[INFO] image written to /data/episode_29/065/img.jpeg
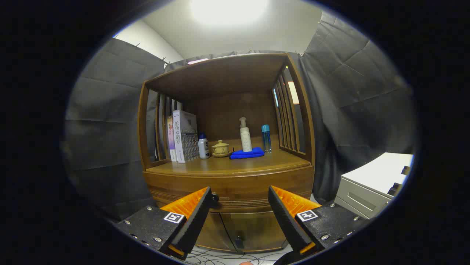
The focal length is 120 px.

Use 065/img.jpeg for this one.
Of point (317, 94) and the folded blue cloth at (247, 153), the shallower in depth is the folded blue cloth at (247, 153).
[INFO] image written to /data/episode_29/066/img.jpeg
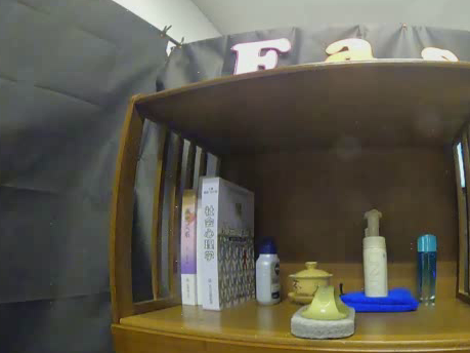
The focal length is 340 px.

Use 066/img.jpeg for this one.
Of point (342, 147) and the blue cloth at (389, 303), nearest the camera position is the blue cloth at (389, 303).
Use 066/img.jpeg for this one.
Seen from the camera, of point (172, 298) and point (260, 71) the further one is point (172, 298).
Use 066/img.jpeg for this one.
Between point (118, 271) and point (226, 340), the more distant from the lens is point (118, 271).
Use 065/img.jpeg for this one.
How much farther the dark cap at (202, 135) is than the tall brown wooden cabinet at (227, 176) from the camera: 23.5 centimeters.
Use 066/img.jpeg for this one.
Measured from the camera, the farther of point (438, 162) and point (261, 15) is point (261, 15).
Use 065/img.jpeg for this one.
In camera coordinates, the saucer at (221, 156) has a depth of 50.3 centimeters.
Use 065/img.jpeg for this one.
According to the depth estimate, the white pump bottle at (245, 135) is 53.7 centimeters from the camera.
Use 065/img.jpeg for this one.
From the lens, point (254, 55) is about 28.0 centimeters away.
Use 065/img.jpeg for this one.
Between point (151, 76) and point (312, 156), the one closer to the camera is point (312, 156).
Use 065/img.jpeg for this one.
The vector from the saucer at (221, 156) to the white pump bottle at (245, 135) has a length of 14.7 centimeters.
